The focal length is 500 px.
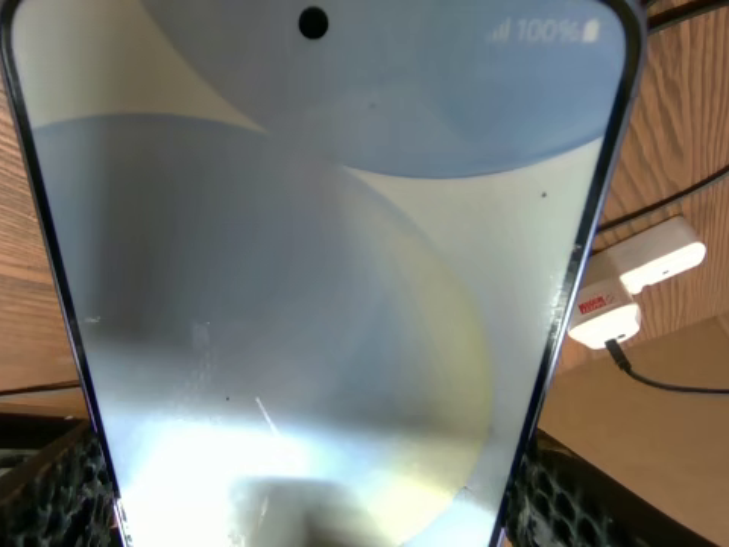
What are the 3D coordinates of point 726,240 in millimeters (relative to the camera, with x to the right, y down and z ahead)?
(308, -28, 447)

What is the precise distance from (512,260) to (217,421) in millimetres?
52

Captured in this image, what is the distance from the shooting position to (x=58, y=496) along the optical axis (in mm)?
68

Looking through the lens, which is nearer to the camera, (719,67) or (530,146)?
(530,146)

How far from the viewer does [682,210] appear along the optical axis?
36.9 centimetres

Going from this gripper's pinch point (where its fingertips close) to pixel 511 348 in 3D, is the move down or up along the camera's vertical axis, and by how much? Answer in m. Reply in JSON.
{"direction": "up", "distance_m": 0.023}

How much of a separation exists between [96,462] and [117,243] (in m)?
0.040

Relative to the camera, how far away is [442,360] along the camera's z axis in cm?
7.6

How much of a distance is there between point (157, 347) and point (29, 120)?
0.116 ft

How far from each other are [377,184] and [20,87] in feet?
0.149

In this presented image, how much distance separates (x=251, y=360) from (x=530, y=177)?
4.7cm

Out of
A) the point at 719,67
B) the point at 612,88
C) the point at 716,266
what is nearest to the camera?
the point at 612,88

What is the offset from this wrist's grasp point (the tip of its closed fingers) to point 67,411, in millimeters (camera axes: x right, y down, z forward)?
(-235, 80, 289)

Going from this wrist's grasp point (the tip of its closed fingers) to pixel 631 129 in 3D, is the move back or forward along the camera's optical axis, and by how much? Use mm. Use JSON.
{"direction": "forward", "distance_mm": 171}

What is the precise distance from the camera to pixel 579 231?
0.068 m

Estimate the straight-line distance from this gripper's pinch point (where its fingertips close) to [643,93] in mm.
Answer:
235

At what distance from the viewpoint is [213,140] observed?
0.060m

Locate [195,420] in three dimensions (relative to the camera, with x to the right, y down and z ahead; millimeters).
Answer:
(-28, 24, 78)

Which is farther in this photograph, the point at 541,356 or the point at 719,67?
the point at 719,67

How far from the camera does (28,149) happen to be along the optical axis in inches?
2.34

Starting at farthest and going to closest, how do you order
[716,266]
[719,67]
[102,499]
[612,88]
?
[716,266] → [719,67] → [102,499] → [612,88]

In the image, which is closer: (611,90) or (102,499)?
(611,90)

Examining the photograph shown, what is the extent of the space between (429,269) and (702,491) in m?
0.747

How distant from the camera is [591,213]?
0.067 meters

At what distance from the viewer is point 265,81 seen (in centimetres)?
5.8

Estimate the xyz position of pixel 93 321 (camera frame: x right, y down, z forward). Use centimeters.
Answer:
(-4.1, 0.7, 7.0)

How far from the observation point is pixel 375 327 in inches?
2.86
